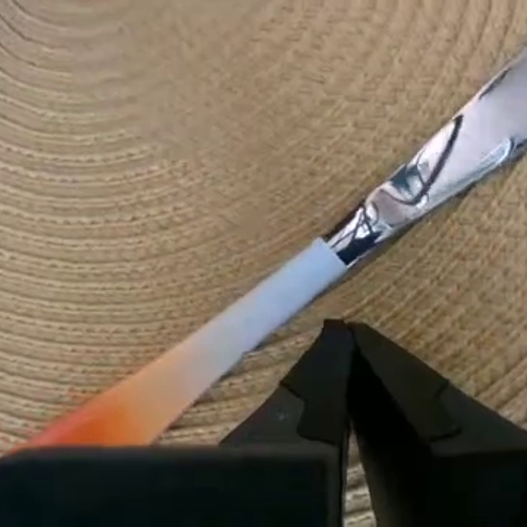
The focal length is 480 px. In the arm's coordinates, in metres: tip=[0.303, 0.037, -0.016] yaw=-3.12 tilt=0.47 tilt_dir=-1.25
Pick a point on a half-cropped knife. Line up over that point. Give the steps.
Half-cropped knife: at (429, 163)
Spot straight below the gripper: (355, 345)
Gap right in the picture ≈ 0.016 m
Gap up in the picture ≈ 0.039 m
Picture right, in the arm's axes = (cos(yaw), sin(yaw)) = (cos(-3.12), sin(-3.12)) = (-1.000, -0.022)
Picture up, in the arm's axes = (-sin(yaw), cos(yaw)) = (0.022, -1.000)
Move = gap right × picture right + gap up × picture up = 0.016 × (-1.000, -0.022) + 0.039 × (0.022, -1.000) = (-0.015, -0.039) m
Goal = tip + move = (0.303, 0.037) + (-0.015, -0.039) = (0.288, -0.002) m
Length of the move = √((-0.015)² + (-0.039)²) = 0.042 m
Lined up to begin with (within 0.02 m)? 0.042 ≥ 0.02, so no
